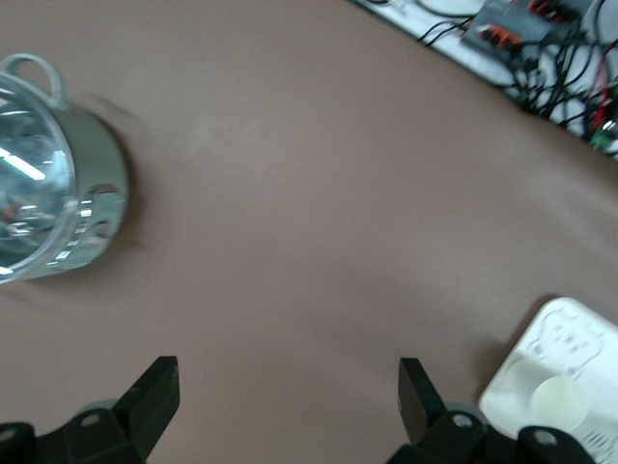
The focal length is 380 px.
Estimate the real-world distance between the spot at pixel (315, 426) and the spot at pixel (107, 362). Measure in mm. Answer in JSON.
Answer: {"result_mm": 331}
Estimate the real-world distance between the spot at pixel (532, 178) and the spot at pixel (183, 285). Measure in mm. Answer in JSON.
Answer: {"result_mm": 539}
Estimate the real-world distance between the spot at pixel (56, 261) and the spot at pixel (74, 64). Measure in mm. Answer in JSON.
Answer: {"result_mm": 292}
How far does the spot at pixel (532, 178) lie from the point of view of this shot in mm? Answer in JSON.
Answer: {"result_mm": 547}
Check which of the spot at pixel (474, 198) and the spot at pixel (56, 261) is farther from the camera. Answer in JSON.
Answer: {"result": "spot at pixel (474, 198)"}
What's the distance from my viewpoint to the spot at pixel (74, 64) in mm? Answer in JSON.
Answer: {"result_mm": 530}
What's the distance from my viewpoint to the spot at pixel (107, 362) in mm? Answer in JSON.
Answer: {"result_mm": 563}
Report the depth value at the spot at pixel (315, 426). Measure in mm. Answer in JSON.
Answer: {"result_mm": 573}
